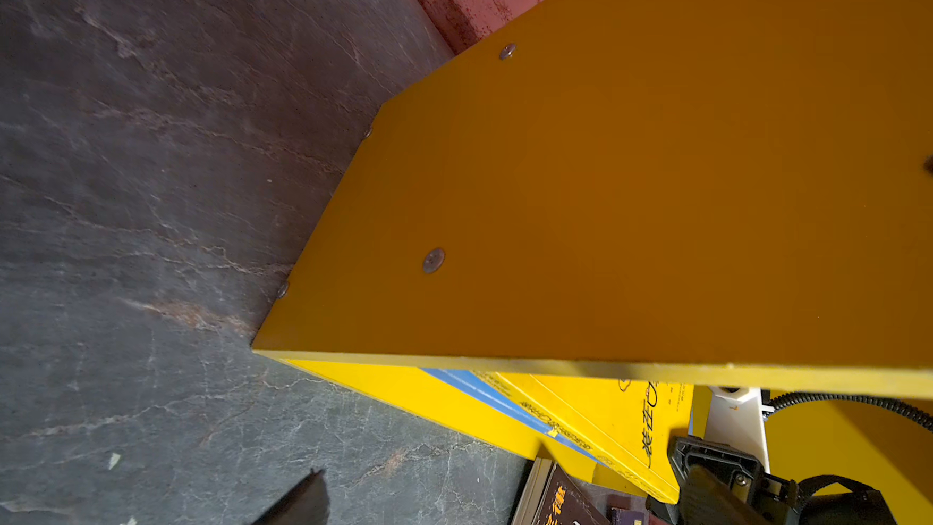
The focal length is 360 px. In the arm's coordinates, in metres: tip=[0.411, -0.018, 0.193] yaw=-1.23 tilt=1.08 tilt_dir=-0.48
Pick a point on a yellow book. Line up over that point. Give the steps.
Yellow book: pixel (621, 418)
Spot straight below the gripper: (235, 422)
Error right in the picture ≈ 0.129 m
Error up in the picture ≈ -0.001 m
Picture right, in the arm's axes = (cos(yaw), sin(yaw)) = (cos(-1.23), sin(-1.23)) = (0.334, -0.942)
Picture up, in the arm's axes = (-sin(yaw), cos(yaw)) = (0.942, 0.334)
Move = error right × picture right + error up × picture up = 0.129 × (0.334, -0.942) + (-0.001) × (0.942, 0.334) = (0.042, -0.122) m
Target = tip + move = (0.411, -0.018) + (0.042, -0.122) = (0.453, -0.140) m
Length of the move = √(0.042² + (-0.122)²) = 0.129 m
Lined up already (within 0.02 m)? 0.129 ≥ 0.02, so no
